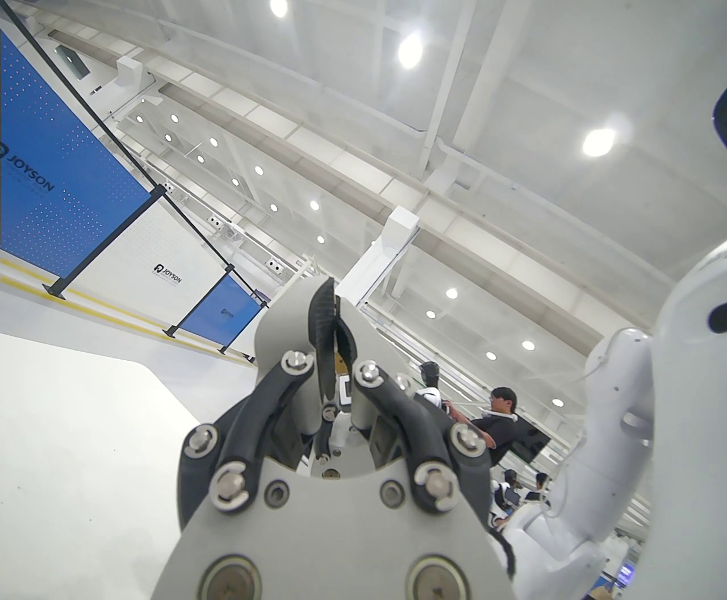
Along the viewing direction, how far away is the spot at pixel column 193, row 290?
Estimated at 3.25 metres.
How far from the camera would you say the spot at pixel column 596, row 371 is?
Maybe 0.38 metres.
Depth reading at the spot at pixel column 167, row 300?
3.00 metres, roughly.
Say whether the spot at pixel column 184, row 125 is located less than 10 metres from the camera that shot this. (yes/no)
Yes.
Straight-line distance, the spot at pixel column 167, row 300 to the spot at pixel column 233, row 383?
About 1.33 metres.
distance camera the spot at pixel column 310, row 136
The depth is 5.67 metres.
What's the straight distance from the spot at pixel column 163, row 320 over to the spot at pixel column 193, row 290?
It's about 0.49 metres.
